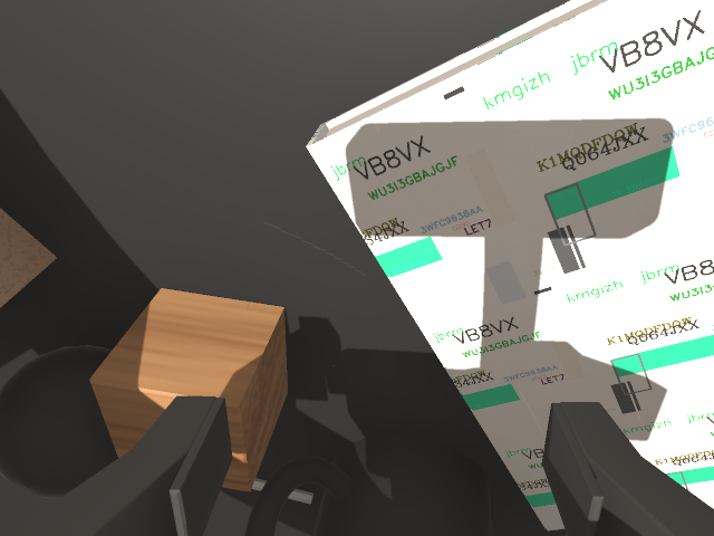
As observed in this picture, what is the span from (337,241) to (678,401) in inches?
4.90

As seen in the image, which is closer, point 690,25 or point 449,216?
point 690,25

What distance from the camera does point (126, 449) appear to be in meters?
0.185

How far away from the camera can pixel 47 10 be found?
0.150 metres

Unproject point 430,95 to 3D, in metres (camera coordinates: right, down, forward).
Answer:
(0.018, -0.041, 0.126)

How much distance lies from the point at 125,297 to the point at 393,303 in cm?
10.5

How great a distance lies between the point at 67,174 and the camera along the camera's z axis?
181 millimetres

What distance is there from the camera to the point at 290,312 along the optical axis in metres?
0.199

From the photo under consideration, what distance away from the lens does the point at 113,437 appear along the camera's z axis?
7.15 inches

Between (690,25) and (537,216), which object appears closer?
(690,25)

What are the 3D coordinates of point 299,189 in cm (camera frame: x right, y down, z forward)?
(-1.8, -2.5, 16.7)

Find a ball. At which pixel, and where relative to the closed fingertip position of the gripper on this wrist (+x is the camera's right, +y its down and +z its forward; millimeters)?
(50, 423), offset (-110, 17, 70)

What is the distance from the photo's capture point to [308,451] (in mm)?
249

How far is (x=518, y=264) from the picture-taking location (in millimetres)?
148

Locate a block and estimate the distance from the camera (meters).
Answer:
[199, 364], 0.173 meters

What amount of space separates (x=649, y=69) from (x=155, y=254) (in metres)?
0.164

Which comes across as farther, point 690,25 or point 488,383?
point 488,383

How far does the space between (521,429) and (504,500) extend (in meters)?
0.077

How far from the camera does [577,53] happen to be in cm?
11.4

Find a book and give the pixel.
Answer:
(637, 233)
